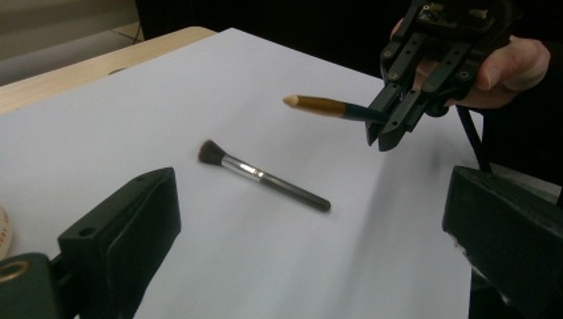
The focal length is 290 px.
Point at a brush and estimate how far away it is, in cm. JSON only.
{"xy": [214, 156], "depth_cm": 30.1}
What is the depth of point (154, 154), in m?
0.307
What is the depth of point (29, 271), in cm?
5.4
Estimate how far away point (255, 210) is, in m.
0.271
